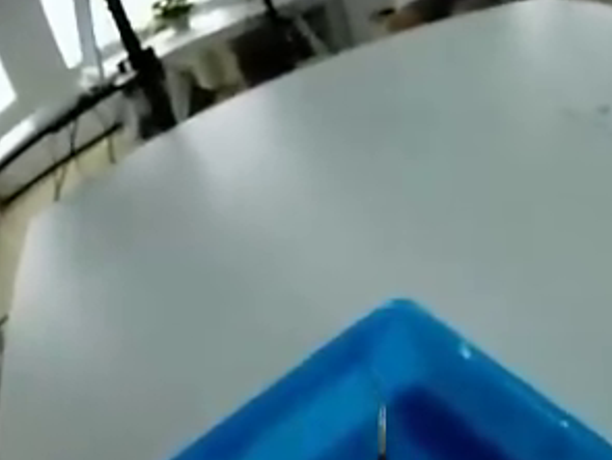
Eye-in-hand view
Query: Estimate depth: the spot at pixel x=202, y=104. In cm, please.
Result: 238.8 centimetres or so.
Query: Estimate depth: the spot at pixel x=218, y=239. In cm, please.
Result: 35.4 centimetres or so.
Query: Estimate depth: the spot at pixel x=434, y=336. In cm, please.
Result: 15.1 centimetres or so.
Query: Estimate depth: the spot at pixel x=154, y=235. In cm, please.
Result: 39.9 centimetres or so.
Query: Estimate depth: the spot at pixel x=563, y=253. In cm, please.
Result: 22.7 centimetres or so.
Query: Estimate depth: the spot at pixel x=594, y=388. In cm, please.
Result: 15.7 centimetres or so.
